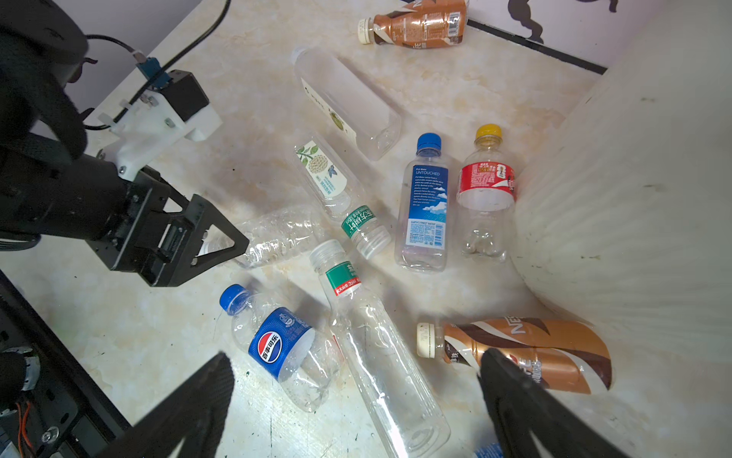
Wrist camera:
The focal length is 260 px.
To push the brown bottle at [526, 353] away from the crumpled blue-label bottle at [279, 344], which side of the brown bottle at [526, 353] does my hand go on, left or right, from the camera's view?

left

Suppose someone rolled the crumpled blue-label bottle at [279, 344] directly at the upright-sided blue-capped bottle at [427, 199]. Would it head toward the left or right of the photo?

right

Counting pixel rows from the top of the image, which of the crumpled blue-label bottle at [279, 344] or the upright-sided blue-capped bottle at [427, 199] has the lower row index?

the upright-sided blue-capped bottle

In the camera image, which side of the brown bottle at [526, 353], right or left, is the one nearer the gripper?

left

